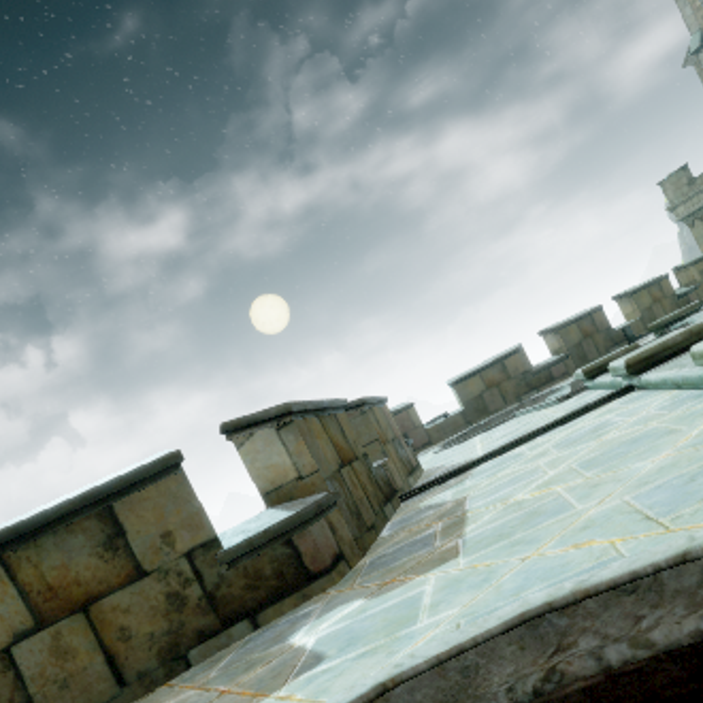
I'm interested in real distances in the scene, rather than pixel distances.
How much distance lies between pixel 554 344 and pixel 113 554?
17406 millimetres

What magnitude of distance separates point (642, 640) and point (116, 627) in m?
3.56

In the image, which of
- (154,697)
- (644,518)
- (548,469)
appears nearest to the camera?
(644,518)

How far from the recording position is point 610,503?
341 centimetres

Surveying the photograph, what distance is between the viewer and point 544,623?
224 cm

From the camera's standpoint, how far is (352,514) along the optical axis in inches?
235

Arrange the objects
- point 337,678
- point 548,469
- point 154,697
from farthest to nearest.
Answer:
1. point 548,469
2. point 154,697
3. point 337,678

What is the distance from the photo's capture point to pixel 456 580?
11.0 feet

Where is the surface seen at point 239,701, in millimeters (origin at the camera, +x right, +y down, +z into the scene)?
(-544, 1709, 3038)

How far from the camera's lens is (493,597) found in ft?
9.14

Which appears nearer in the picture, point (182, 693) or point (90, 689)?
point (182, 693)

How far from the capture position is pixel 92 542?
4.50 metres

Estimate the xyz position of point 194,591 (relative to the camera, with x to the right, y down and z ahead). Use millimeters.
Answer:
(-1119, 1730, 4605)

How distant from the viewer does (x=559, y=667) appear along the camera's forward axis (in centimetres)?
213

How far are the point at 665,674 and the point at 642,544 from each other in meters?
0.58

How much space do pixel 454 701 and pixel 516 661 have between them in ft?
0.84

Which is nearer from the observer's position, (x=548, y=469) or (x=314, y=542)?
(x=314, y=542)

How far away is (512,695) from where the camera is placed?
2.12 m

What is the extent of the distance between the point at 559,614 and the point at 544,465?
3.64m

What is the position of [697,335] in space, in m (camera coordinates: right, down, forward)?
(3.73, -0.08, 7.58)

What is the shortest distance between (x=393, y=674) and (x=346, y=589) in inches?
94.4

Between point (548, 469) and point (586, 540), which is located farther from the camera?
point (548, 469)

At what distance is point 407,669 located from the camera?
2.23 metres
